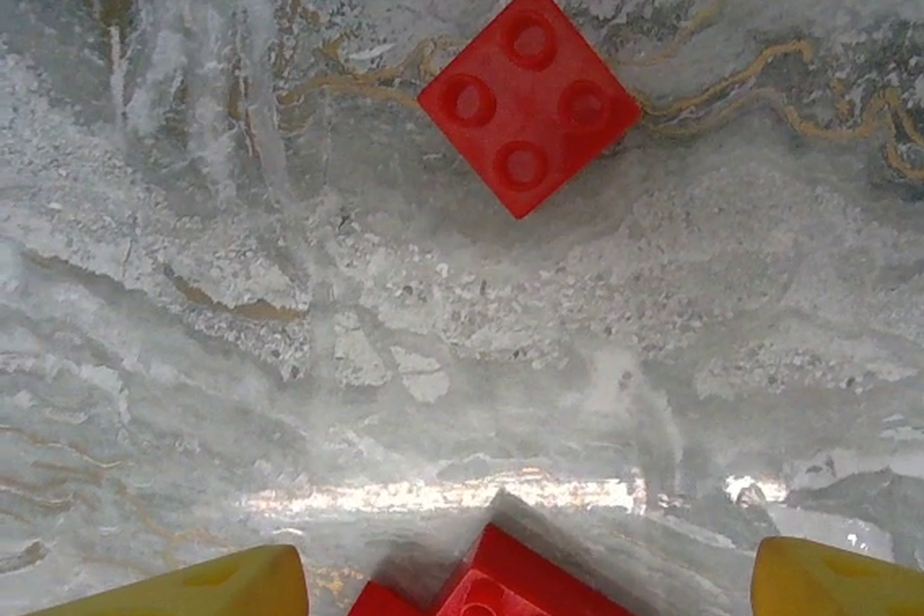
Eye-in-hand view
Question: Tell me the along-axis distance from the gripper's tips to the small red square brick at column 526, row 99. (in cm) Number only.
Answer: 5.6

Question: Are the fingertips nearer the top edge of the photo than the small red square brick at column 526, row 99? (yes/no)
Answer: No.

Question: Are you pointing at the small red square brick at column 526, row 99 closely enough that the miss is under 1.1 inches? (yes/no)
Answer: No.

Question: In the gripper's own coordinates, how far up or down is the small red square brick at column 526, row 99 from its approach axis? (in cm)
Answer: up: 6.1

